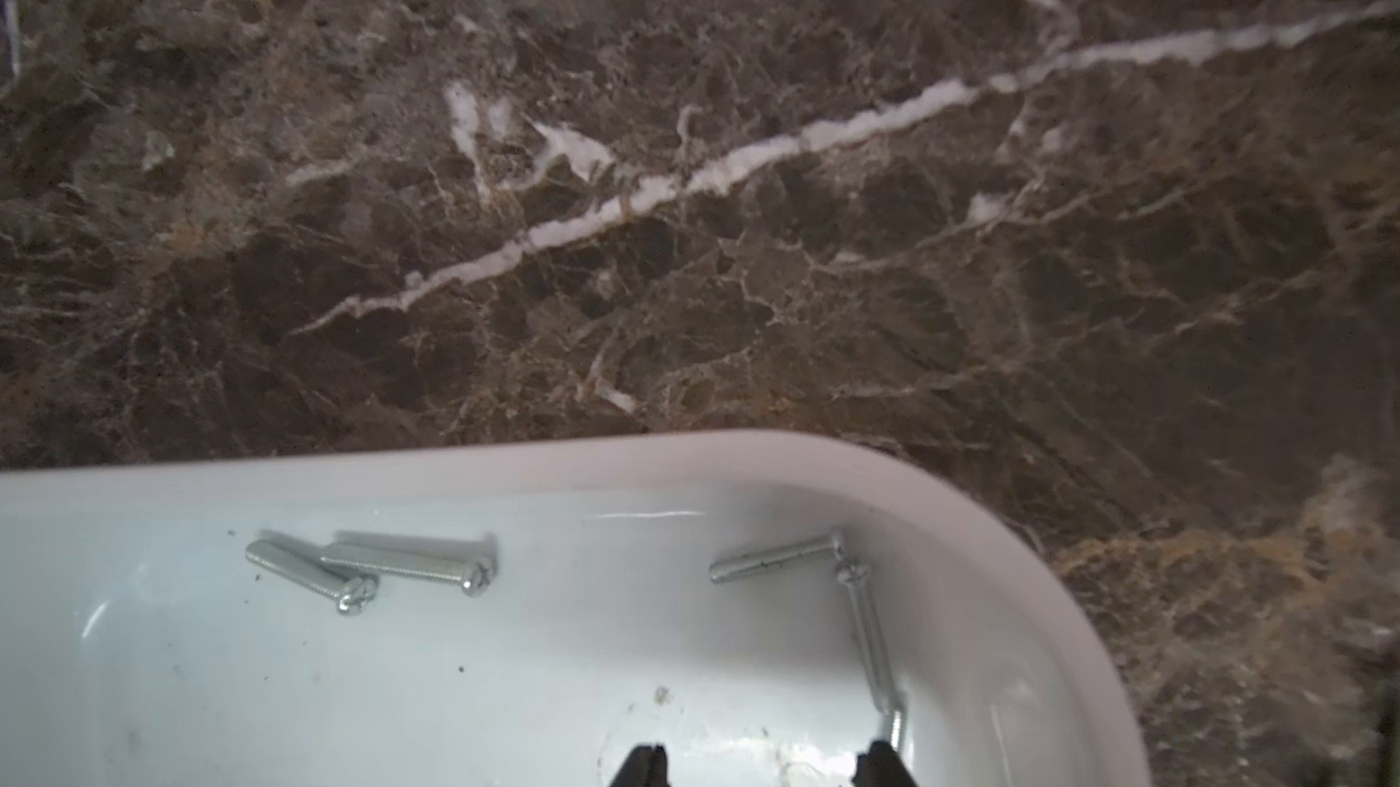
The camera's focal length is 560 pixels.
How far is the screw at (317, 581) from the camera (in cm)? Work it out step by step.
Physical size ≈ 3.6 cm
Opposite edges: (244, 556), (370, 600)
Size in pixels = sqrt((370 - 244)^2 + (600 - 556)^2) = 133 px
Distance = focal length * physical size / size in pixels = 560 * 3.6 / 133 = 15.2 cm
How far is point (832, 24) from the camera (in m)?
0.126
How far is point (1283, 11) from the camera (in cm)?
11.7
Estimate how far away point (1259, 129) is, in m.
0.119
